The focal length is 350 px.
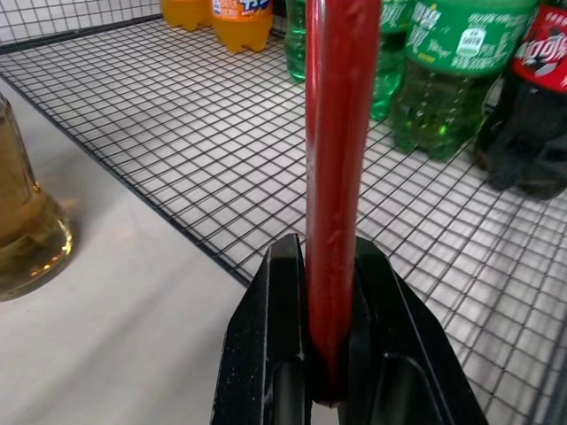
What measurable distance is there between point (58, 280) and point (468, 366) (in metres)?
0.184

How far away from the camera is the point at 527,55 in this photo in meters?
0.186

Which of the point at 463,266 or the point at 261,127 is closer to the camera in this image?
the point at 463,266

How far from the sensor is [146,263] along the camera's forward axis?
172mm

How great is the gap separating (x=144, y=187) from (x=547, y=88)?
0.232 m

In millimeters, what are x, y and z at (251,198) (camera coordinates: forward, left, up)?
(209, 17, 7)

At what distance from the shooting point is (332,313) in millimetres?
58

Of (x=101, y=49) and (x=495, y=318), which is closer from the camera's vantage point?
(x=495, y=318)

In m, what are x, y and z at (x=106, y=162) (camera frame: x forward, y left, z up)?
(0.229, 0.114, 0.032)

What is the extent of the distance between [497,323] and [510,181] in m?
0.109

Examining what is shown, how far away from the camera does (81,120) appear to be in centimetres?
26.4

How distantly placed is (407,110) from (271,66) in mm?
161

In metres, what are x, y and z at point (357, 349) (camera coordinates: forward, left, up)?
(0.059, -0.013, -0.024)

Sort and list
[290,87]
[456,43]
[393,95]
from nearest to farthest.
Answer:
[456,43], [393,95], [290,87]

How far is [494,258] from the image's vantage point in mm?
185

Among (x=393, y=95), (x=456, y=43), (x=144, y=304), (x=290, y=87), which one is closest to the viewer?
(x=144, y=304)

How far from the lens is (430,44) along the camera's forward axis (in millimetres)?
203

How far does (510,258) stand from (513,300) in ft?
0.091

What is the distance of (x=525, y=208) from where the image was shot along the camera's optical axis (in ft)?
0.702

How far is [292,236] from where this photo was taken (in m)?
0.087

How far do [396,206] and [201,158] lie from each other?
0.427ft

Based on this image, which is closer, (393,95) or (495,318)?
(495,318)

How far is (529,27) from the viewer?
0.187m
